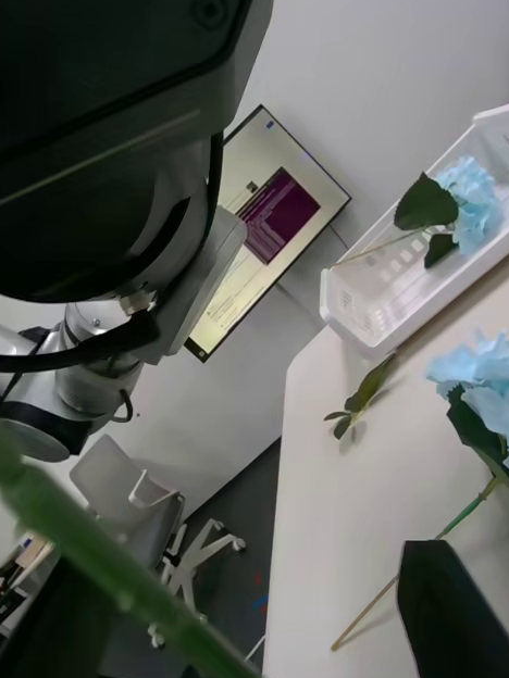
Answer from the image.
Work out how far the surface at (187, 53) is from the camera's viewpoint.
0.05 m
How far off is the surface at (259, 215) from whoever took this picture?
2.07 m
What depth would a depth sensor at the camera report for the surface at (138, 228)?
0.11 m
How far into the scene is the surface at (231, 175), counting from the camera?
2.05 m
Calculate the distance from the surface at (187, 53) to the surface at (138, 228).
0.06 m
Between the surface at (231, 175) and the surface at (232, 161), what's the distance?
0.07 m
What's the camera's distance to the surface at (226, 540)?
2.26 m
